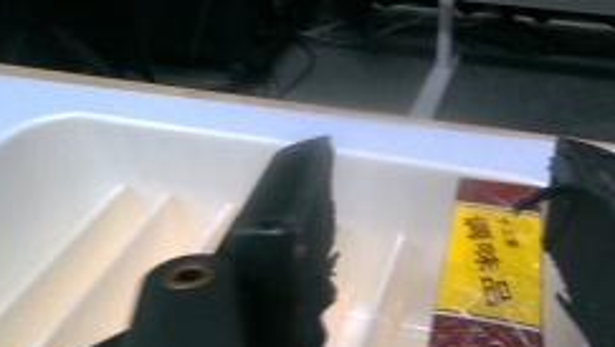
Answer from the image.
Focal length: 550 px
Of the point at (479, 49) and the point at (39, 274), the lower depth value goes to the point at (39, 274).
The distance between the lens and the point at (441, 100) is 167 cm.
The point at (593, 333) appears at a camera distance of 8 cm.
The point at (593, 333) lies at a distance from the point at (39, 274) of about 20 cm.
The camera's distance to the point at (13, 302) comes out to 21 cm.
In this image, the depth of the point at (558, 132) is roughly 149 cm.
The vector from the point at (558, 132) to the point at (540, 244) has a length of 154 cm.
In the real scene, the point at (13, 302) and the point at (479, 49) are separated by 191 cm, point to point.
